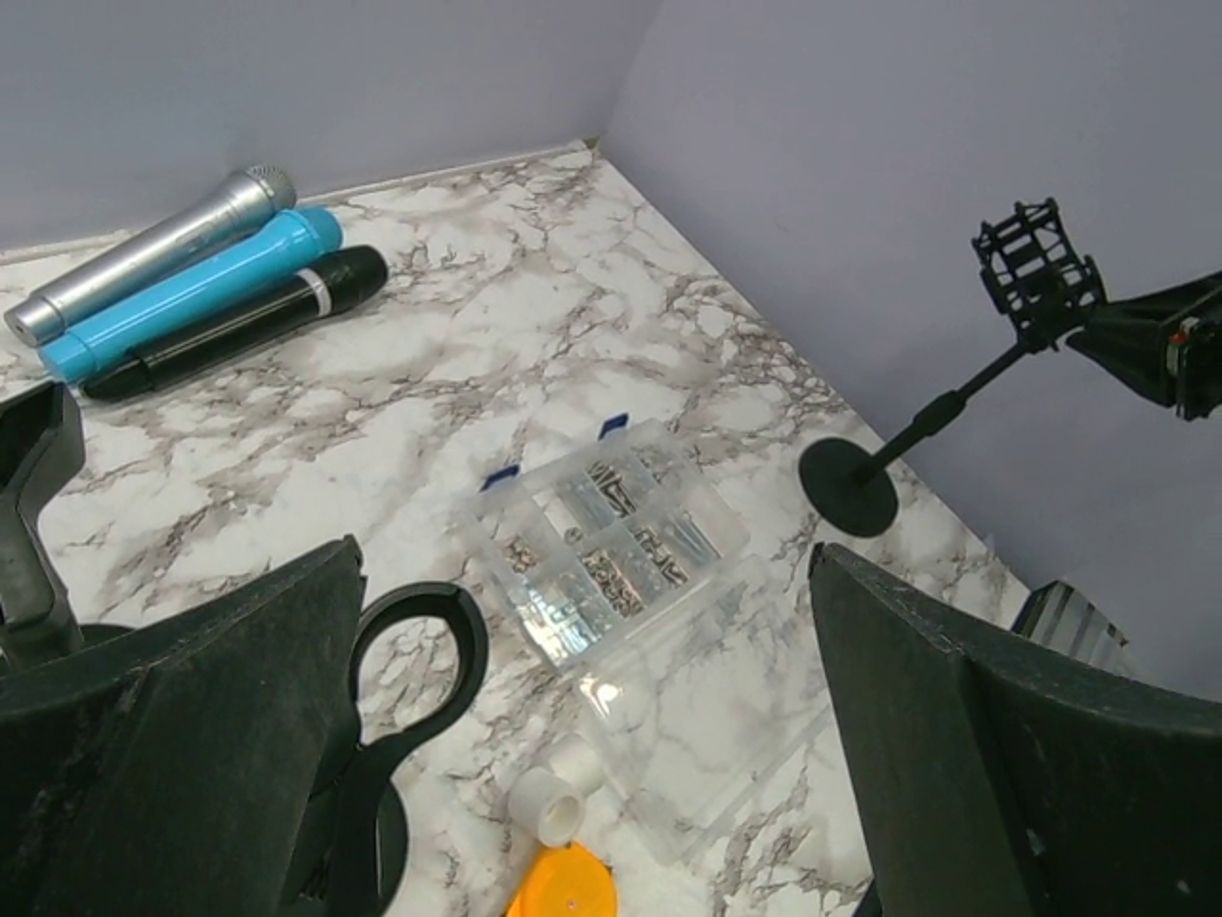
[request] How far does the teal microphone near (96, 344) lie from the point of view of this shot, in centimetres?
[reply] Around 47.2 centimetres
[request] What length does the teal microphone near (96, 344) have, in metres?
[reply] Around 0.232 metres
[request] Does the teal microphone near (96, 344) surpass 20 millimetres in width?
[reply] Yes
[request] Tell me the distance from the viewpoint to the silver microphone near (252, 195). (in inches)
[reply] Around 22.9 inches
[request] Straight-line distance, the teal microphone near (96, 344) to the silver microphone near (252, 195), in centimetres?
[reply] Around 17.9 centimetres
